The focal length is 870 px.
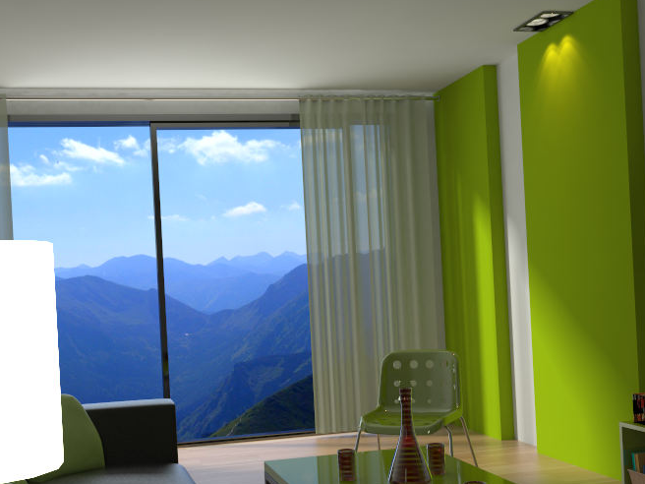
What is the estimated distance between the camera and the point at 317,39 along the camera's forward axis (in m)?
5.36

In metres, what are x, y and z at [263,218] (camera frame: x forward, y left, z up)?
(12.80, 0.86, 0.34)

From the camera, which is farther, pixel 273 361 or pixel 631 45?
pixel 273 361

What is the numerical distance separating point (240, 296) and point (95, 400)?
8.35ft

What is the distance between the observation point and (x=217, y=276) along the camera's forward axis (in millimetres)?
12710

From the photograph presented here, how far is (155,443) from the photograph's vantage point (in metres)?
4.07

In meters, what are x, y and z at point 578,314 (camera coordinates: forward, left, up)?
(5.13, -1.49, -0.42)

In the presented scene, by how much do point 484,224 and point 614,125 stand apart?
164cm

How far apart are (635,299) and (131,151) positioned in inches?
363

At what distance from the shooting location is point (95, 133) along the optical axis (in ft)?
40.7

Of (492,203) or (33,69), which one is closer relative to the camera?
(33,69)

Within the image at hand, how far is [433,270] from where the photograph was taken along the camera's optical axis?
22.4 ft

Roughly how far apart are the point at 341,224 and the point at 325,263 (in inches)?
12.6

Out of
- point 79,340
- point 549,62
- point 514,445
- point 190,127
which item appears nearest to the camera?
point 549,62

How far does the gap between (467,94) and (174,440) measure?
359 cm

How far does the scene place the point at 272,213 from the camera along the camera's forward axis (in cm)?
1281

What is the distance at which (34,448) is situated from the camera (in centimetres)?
142

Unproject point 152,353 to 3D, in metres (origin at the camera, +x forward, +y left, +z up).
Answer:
(12.45, 2.45, -1.61)

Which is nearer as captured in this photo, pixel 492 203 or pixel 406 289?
pixel 492 203

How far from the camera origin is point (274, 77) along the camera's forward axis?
623 cm

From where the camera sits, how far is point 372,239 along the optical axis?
678 cm

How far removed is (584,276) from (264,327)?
8.08 metres

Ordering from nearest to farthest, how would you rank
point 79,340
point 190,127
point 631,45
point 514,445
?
point 631,45, point 514,445, point 190,127, point 79,340
